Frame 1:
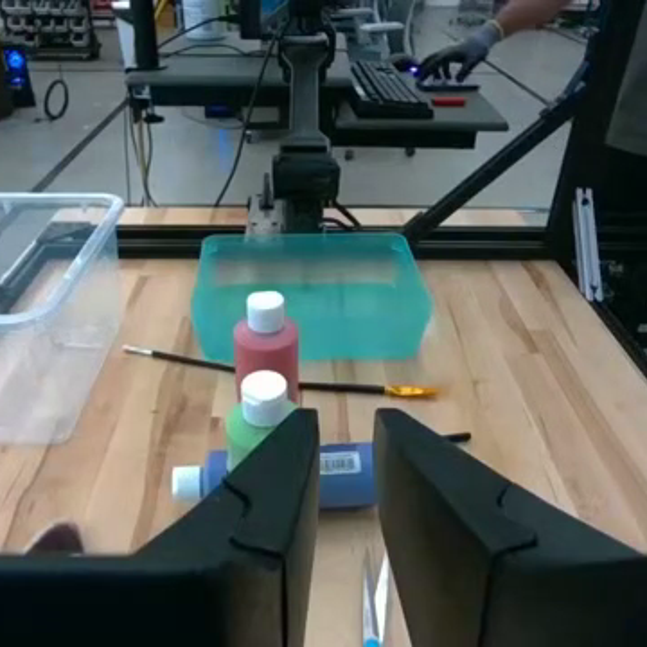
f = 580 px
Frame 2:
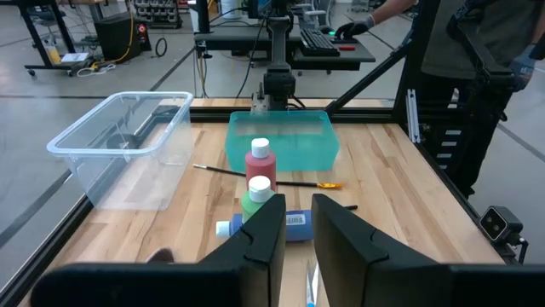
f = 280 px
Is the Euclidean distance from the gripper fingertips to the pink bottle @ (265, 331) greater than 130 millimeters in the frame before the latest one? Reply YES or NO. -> YES
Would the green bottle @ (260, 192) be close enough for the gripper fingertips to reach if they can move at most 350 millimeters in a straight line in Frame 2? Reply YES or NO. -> YES
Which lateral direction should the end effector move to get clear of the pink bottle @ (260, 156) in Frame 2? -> Right
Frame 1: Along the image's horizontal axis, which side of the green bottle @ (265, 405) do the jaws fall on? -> Right
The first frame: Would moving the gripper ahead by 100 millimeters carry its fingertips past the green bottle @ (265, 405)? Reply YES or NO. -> NO
